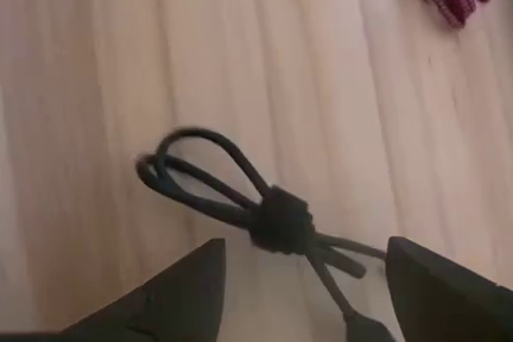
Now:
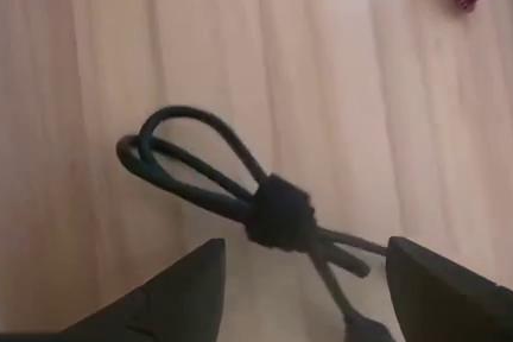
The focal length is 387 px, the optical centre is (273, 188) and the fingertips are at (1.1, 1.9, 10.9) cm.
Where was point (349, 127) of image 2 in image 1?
[346, 140]
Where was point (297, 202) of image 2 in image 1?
[297, 210]
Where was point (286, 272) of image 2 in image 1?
[288, 274]
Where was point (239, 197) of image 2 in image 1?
[244, 207]
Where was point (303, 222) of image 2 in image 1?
[302, 228]
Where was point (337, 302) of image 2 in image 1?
[336, 301]
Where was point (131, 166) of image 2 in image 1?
[148, 182]
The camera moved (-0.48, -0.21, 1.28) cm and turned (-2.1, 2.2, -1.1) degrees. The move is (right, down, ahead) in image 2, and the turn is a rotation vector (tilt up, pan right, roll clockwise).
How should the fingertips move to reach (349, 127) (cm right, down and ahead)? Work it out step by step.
Same point in image 1: (346, 140)
Lens distortion: small
With the camera's turn undone = (346, 140) rotated by (2.1, -2.2, 1.1) degrees = (332, 127)
Shift in x = 332 - 349 = -17 px
Pixels from centre = 332 - 273 = 59 px
Depth = (focal length × move right - pixels from centre × move ahead) / shift = (387 × (-0.48) - 59 × 1.28) / (-17) = (-185.76 - 75.52) / (-17) = -261.28 / (-17) = 15.4 cm
Right of the camera = (x - centre x) × depth / focal length = (349 - 273) × 15.4 / 387 = 3.0 cm
Down from the camera = (y - centre y) × depth / focal length = (127 - 188) × 15.4 / 387 = -2.4 cm
Offset = (right, down, depth) - fingertips = (3.0, -2.4, 15.4) - (1.1, 1.9, 10.9) = (1.9, -4.3, 4.5) cm
Between the fingers? no
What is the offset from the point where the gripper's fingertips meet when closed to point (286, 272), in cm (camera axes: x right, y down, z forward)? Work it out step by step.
Same point in image 1: (288, 274)
Lens distortion: small
With the camera's turn undone = (288, 274) rotated by (2.1, -2.2, 1.1) degrees = (272, 259)
Shift in x = 272 - 286 = -14 px
Pixels from centre = 272 - 273 = -1 px
Depth = (focal length × move right - pixels from centre × move ahead) / shift = (387 × (-0.48) - (-1) × 1.28) / (-14) = (-185.76 - (-1.28)) / (-14) = -184.48 / (-14) = 13.2 cm
Right of the camera = (x - centre x) × depth / focal length = (286 - 273) × 13.2 / 387 = 0.4 cm
Down from the camera = (y - centre y) × depth / focal length = (272 - 188) × 13.2 / 387 = 2.9 cm
Offset = (right, down, depth) - fingertips = (0.4, 2.9, 13.2) - (1.1, 1.9, 10.9) = (-0.7, 1.0, 2.3) cm
Between the fingers? no
